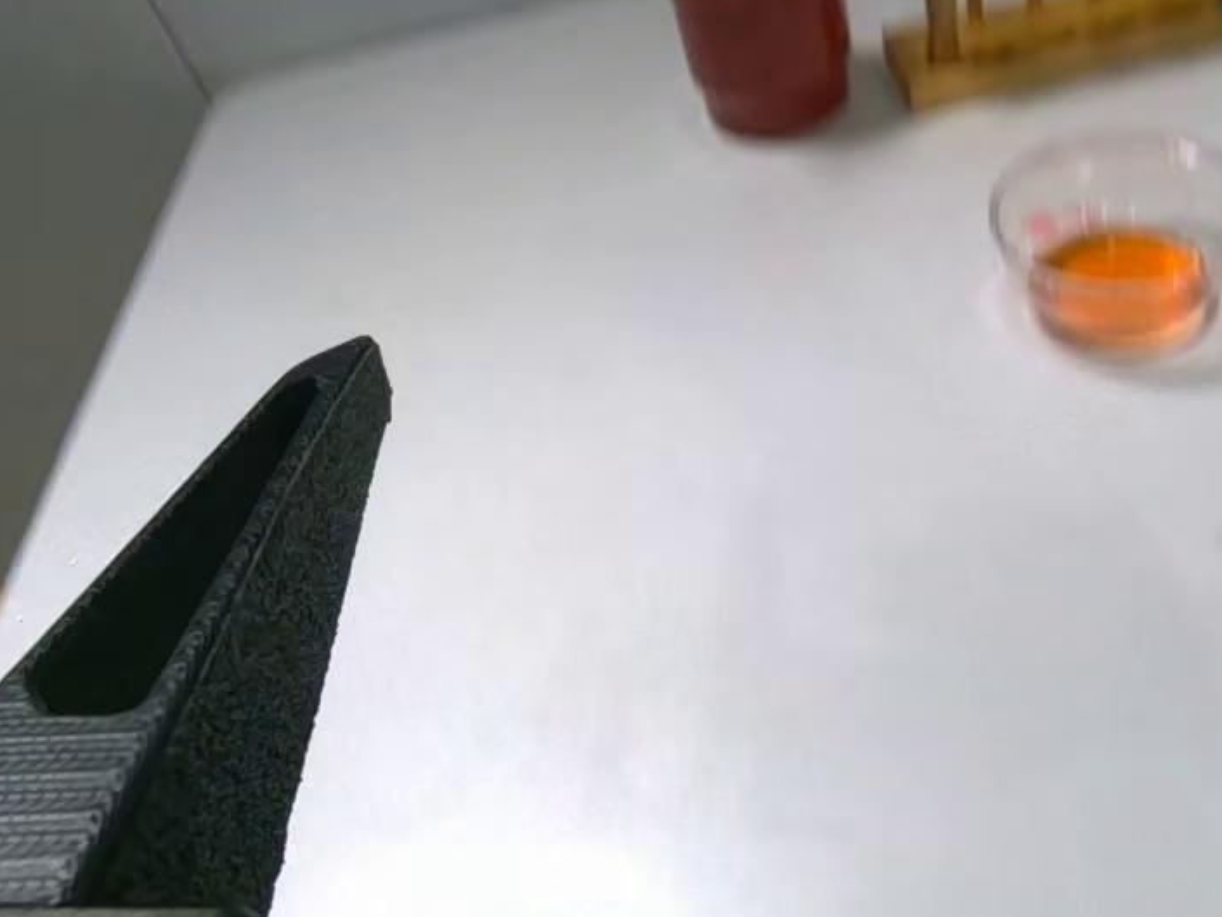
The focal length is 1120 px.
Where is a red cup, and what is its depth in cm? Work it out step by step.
Position in the image: (786, 21)
Endpoints: (680, 26), (843, 6)
Apparent size = √((843 − 680)² + (26 − 6)²) = 164 px
True size ≈ 7.2 cm
Distance from the camera = focal length × true size ÷ apparent size = 1120 × 7.2 ÷ 164 = 49.2 cm
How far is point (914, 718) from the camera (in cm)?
31.2
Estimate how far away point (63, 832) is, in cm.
6.8
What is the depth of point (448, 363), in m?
0.46
